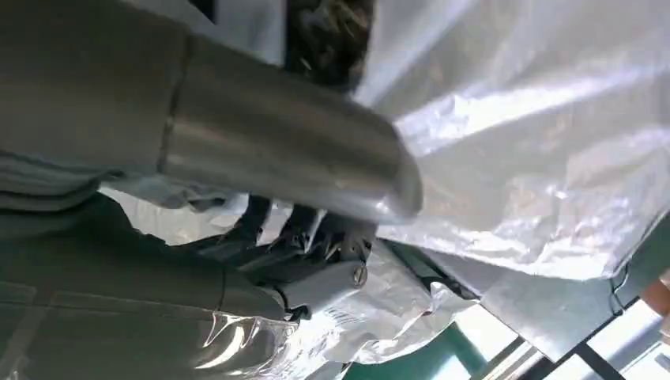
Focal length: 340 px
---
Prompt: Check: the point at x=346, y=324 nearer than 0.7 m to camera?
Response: yes

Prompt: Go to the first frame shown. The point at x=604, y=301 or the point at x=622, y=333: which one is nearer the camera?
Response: the point at x=604, y=301

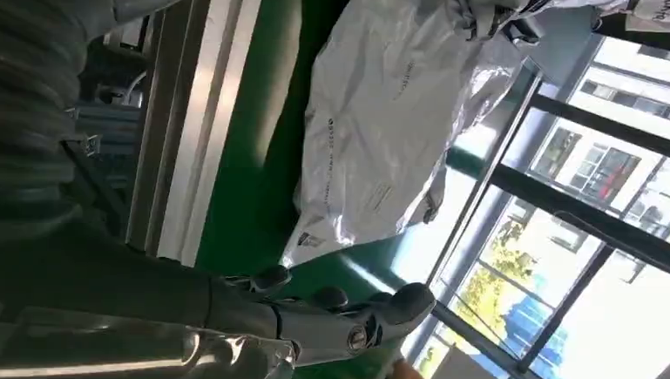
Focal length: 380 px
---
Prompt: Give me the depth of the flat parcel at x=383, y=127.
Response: 0.414 m

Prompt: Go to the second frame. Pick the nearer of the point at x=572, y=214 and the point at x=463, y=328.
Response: the point at x=572, y=214

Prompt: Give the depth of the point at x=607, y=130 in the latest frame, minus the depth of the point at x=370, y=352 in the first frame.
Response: 2.159 m

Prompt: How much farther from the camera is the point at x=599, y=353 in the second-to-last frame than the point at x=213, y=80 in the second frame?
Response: 1.922 m

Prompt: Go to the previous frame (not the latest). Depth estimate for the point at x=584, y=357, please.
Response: 2.251 m

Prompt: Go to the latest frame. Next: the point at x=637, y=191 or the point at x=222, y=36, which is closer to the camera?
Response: the point at x=222, y=36

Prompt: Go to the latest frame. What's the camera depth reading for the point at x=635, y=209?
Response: 2.450 m

